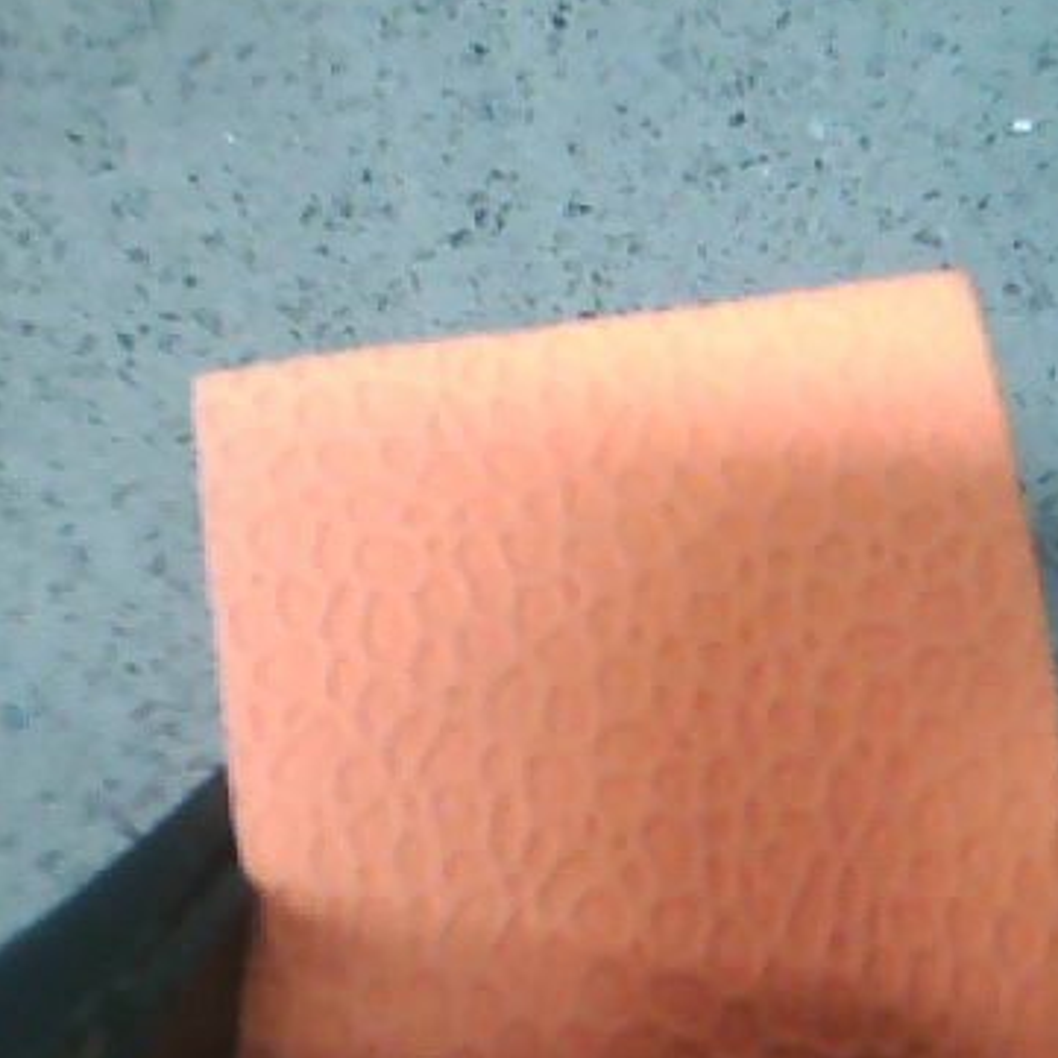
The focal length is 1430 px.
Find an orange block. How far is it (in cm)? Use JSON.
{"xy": [655, 816], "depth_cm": 9.3}
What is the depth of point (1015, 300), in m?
0.186
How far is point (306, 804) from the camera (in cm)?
9.1
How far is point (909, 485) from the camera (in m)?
0.099
